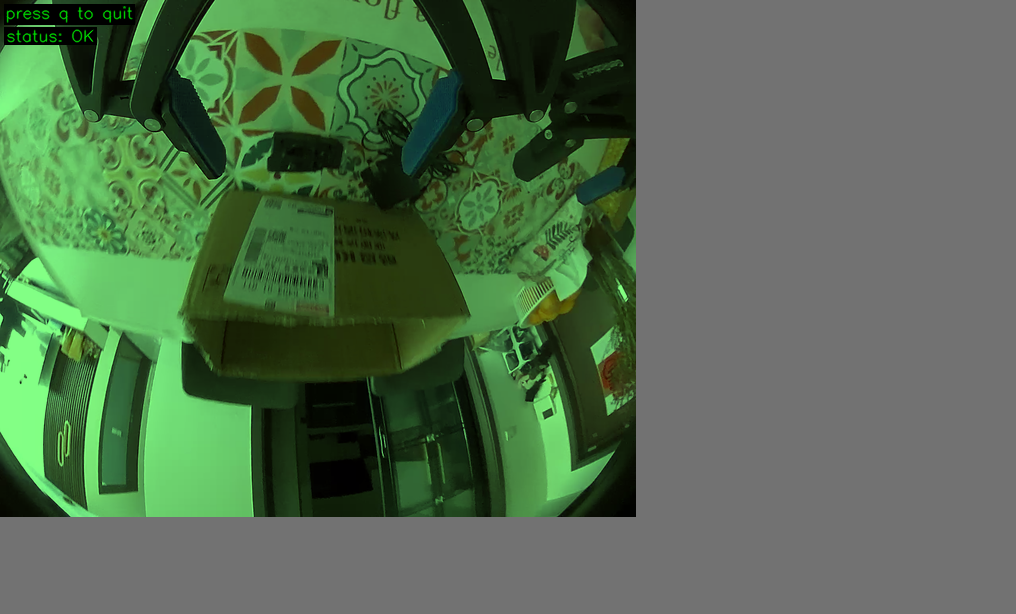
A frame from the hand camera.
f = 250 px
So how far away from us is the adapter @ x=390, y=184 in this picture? As far as I can tell, the adapter @ x=390, y=184 is 0.232 m from the camera.
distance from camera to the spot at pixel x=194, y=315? The spot at pixel x=194, y=315 appears at a camera distance of 0.144 m.
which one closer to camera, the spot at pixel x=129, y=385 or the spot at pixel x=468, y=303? Between the spot at pixel x=129, y=385 and the spot at pixel x=468, y=303, the one more in the foreground is the spot at pixel x=468, y=303.
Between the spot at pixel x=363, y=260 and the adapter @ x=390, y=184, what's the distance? The segment joining the spot at pixel x=363, y=260 and the adapter @ x=390, y=184 has a length of 0.086 m.
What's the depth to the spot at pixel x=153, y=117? From where the picture was taken, the spot at pixel x=153, y=117 is about 0.061 m away.
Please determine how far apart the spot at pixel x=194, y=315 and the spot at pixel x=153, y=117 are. The vector from the spot at pixel x=194, y=315 to the spot at pixel x=153, y=117 has a length of 0.125 m.
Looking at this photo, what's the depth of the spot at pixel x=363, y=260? The distance from the camera to the spot at pixel x=363, y=260 is 0.204 m.
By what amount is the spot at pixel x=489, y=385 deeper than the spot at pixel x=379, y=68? Seen from the camera, the spot at pixel x=489, y=385 lies further off than the spot at pixel x=379, y=68 by about 1.055 m.
